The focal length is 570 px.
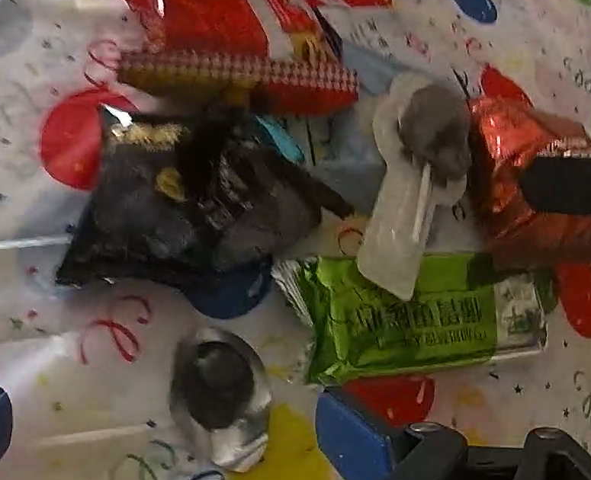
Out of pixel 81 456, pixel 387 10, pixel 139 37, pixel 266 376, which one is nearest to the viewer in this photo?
pixel 81 456

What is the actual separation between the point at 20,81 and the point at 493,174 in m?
0.213

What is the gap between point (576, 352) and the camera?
25.1cm

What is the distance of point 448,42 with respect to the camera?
1.059 feet

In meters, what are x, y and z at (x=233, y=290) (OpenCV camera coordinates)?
(-0.022, 0.018, 0.206)

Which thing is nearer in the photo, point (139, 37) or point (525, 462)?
point (525, 462)

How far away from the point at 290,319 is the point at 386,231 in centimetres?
4.8

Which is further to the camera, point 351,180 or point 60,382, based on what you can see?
point 351,180

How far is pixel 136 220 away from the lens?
18.1 cm

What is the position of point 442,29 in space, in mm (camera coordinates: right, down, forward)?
(95, -127, 327)

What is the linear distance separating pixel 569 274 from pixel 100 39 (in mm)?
255

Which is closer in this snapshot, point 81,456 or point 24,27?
point 81,456

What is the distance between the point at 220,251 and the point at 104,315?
0.149 feet

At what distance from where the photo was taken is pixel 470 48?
32.7 centimetres

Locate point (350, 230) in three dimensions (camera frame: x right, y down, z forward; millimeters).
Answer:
(23, -4, 236)

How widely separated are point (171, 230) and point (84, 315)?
4.3 centimetres

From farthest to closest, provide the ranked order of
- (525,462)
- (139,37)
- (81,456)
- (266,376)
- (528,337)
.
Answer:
(139,37)
(528,337)
(266,376)
(81,456)
(525,462)

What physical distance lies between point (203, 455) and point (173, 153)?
101 mm

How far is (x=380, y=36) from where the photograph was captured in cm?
28.0

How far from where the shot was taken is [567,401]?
237 mm

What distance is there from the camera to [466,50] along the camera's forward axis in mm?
324

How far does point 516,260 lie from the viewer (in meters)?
0.227

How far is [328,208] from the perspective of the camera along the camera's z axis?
22.3 centimetres
